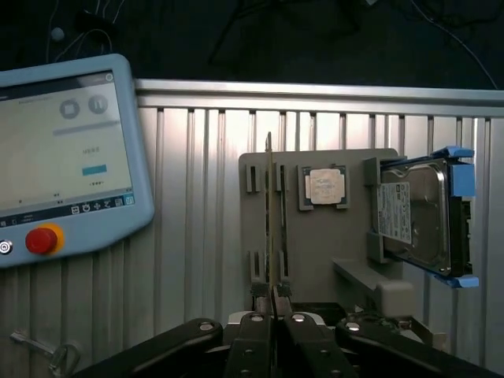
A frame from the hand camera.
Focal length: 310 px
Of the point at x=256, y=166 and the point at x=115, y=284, the point at x=115, y=284 is lower.
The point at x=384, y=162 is 4.4 cm above the tabletop.
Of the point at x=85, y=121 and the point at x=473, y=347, the point at x=473, y=347 is lower.
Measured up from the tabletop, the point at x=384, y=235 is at 4.9 cm.
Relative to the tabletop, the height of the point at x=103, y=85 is 3.0 cm.
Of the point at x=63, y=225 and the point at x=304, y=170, the point at x=304, y=170 is lower.
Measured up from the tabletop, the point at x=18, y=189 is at 3.1 cm.
